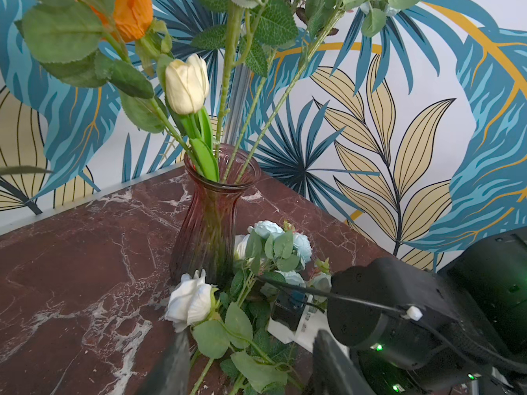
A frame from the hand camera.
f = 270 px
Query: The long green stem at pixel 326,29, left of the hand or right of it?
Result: right
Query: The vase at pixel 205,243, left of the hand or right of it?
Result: left
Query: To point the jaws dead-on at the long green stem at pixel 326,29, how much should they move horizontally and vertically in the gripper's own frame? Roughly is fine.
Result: right: 10 cm, up: 11 cm
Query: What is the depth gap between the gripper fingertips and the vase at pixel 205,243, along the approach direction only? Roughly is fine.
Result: 24 cm
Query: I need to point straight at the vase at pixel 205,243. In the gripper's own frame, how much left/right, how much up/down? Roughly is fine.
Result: left: 6 cm, down: 14 cm
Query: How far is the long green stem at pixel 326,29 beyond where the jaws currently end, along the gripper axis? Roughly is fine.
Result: 32 cm
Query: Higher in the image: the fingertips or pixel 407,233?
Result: pixel 407,233
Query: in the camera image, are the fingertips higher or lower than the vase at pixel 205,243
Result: lower
